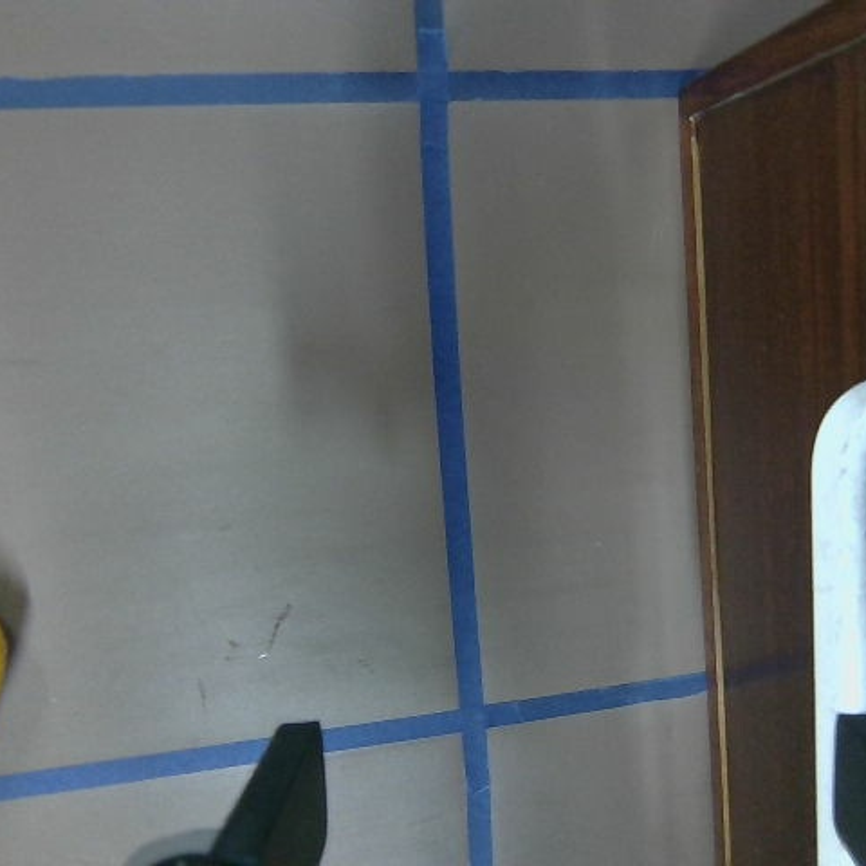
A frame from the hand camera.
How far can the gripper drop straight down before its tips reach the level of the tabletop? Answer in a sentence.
The drop is 6.6 in.

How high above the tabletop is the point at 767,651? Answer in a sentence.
Its height is 2.1 in.

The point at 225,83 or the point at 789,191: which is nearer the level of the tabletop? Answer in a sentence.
It's the point at 225,83.

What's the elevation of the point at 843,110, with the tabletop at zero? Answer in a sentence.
It's 4.3 in up.

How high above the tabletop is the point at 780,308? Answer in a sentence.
Its height is 2.8 in.

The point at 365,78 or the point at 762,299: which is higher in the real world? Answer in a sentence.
The point at 762,299 is higher.

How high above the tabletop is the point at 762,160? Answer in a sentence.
Its height is 2.5 in.

